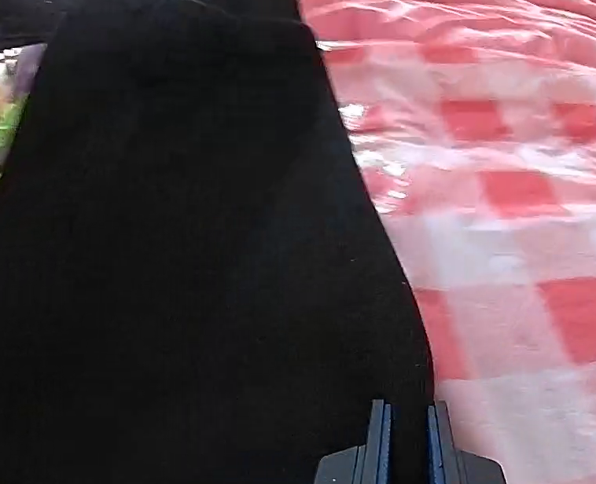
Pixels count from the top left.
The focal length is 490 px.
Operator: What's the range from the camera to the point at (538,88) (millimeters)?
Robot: 414 millimetres
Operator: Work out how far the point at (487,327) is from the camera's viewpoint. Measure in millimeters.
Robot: 225 millimetres
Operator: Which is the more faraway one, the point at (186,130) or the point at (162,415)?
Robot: the point at (186,130)
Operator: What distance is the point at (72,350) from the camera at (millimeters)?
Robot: 173 millimetres
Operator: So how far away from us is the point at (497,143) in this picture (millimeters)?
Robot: 363 millimetres
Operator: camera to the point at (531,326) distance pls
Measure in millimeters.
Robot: 224 millimetres
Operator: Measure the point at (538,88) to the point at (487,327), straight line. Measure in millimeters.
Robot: 303 millimetres
